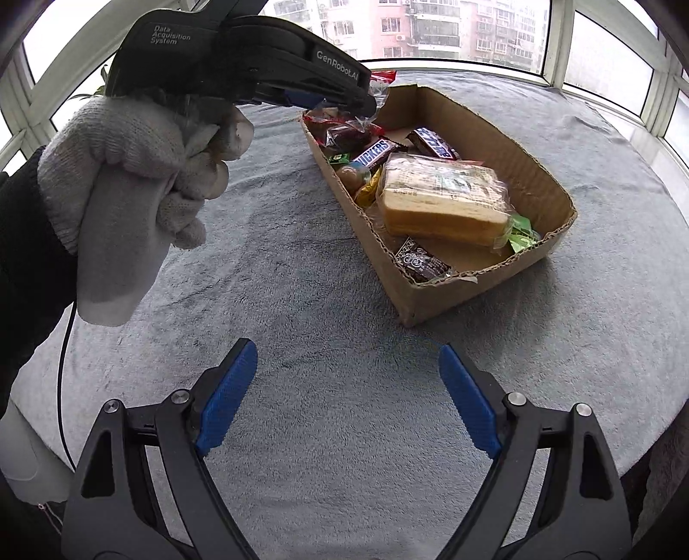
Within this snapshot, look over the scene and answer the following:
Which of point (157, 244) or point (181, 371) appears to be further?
point (181, 371)

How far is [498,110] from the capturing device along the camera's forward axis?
351 millimetres

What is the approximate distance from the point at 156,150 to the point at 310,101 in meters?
0.138

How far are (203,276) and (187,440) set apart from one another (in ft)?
0.691

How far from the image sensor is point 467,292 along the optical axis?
153 mm

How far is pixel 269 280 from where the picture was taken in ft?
0.726

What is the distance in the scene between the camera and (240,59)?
0.236 ft

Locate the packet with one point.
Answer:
(378, 86)

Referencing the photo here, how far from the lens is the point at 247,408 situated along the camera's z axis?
6.56 inches

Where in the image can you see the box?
(431,297)

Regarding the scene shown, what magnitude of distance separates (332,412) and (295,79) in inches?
7.64

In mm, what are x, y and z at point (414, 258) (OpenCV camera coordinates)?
(51, -10, 194)

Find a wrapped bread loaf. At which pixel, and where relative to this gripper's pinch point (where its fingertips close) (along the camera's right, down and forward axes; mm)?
(443, 202), offset (73, -90, 58)

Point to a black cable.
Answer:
(62, 357)

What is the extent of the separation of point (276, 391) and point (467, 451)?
139 mm

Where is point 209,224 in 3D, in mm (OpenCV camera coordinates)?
(-156, -54, 272)

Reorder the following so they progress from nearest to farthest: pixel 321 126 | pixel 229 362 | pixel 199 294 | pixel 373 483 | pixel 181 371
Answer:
1. pixel 229 362
2. pixel 373 483
3. pixel 181 371
4. pixel 199 294
5. pixel 321 126

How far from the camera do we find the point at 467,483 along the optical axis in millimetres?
119

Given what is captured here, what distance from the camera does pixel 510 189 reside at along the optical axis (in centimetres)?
21.8

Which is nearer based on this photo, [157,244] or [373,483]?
[157,244]

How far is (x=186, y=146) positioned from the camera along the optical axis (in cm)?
9.6
